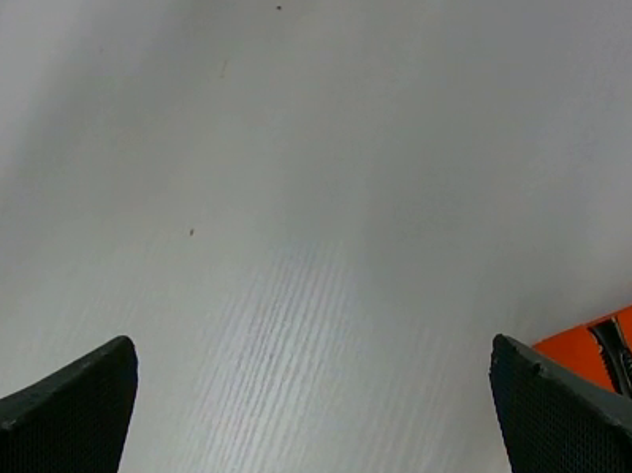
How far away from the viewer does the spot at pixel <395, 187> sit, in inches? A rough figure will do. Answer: 13 in
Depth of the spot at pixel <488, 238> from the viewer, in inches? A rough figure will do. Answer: 12 in
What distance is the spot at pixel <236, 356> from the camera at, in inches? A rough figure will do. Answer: 13 in
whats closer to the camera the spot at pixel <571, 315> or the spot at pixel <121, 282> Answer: the spot at pixel <571, 315>
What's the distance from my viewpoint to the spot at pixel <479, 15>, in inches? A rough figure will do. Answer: 13 in
